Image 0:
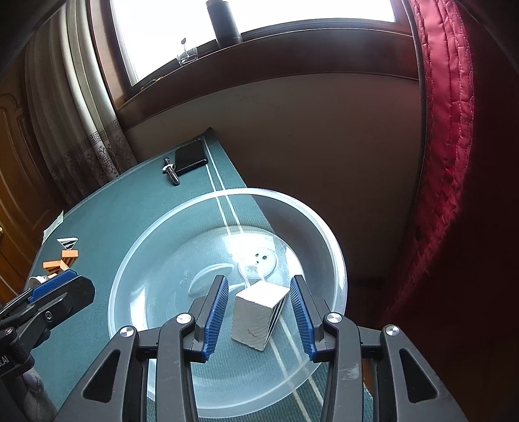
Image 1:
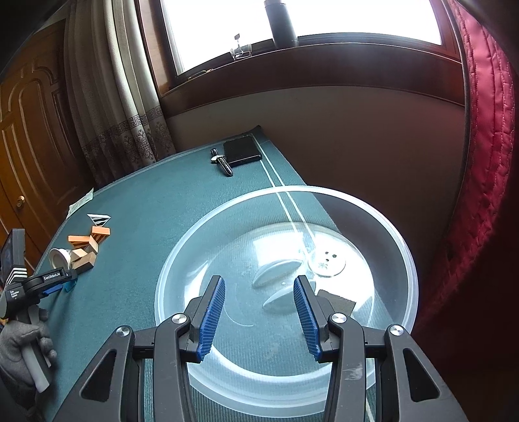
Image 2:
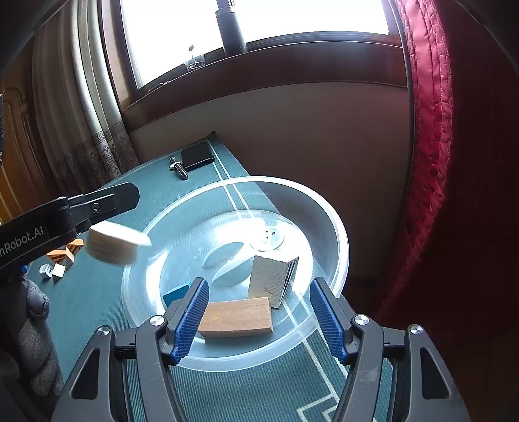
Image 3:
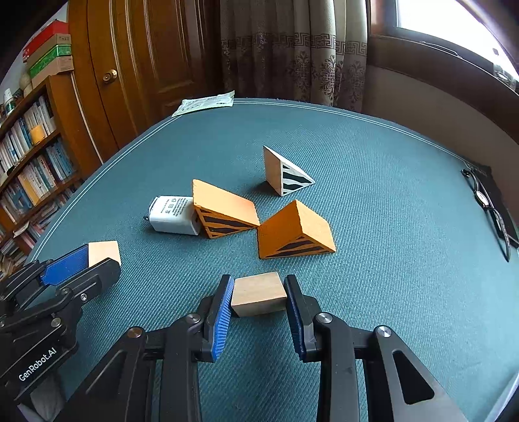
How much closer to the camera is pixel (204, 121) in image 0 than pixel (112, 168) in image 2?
14 centimeters
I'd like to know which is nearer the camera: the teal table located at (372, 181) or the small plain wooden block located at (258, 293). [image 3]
the small plain wooden block
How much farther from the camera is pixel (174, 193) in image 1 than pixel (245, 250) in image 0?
16 centimeters
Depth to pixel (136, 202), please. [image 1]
39 centimeters
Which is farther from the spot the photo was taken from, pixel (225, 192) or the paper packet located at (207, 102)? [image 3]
the paper packet located at (207, 102)
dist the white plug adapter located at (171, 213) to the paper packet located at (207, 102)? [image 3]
38 centimeters
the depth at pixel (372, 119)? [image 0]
36 centimeters
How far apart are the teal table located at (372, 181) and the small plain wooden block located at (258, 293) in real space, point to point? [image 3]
17 centimeters
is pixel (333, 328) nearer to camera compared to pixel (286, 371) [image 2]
yes
